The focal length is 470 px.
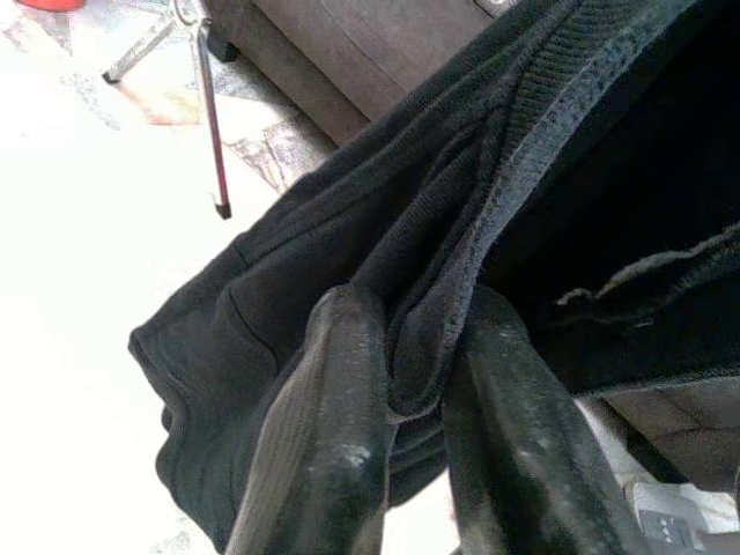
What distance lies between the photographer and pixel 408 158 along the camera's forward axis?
0.095m

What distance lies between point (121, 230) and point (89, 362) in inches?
10.10

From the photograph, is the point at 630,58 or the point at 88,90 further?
the point at 88,90

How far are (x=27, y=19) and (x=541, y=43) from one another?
4.344 ft

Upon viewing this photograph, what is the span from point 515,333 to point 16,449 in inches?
30.55

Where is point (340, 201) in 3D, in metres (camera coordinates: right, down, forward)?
(-0.008, -0.018, 0.109)

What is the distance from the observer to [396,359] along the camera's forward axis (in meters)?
0.084

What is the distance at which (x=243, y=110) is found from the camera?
116.5 cm

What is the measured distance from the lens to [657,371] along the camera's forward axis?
0.085 metres

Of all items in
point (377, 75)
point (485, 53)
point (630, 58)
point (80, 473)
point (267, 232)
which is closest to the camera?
point (630, 58)

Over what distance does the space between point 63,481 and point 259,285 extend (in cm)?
68.5

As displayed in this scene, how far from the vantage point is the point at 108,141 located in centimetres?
93.3

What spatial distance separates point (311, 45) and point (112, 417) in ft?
2.687

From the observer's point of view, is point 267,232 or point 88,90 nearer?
point 267,232

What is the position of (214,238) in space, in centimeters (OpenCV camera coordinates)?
(-31.8, -7.8, 92.9)

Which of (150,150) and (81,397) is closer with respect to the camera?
(81,397)

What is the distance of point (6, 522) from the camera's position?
22.93 inches

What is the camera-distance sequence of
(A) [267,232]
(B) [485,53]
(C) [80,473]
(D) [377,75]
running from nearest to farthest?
(B) [485,53]
(A) [267,232]
(C) [80,473]
(D) [377,75]

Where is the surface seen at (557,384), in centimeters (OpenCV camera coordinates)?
(2.5, 1.5, 6.4)

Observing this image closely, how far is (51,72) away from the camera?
0.959 meters

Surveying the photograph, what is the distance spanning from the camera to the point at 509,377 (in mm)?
63

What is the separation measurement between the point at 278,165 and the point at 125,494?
29.48 inches

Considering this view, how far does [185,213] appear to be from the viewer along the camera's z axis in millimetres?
927
